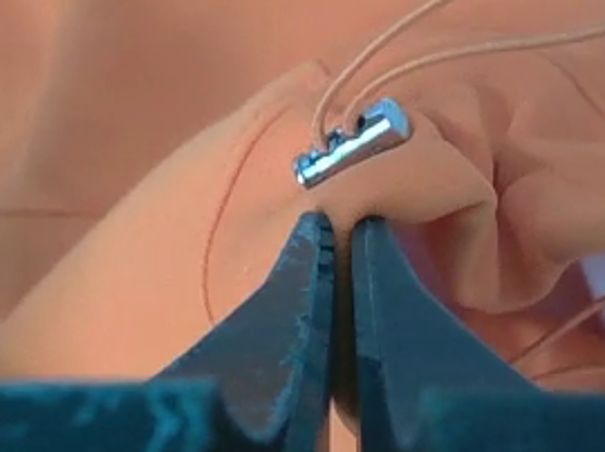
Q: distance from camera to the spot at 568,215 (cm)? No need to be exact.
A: 18cm.
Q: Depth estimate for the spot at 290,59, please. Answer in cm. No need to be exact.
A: 31cm.
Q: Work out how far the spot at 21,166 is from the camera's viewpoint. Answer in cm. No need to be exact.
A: 35cm.
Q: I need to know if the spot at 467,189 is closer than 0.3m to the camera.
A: Yes.
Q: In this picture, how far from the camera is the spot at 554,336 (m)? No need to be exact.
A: 0.21m.
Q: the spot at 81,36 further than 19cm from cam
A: Yes.
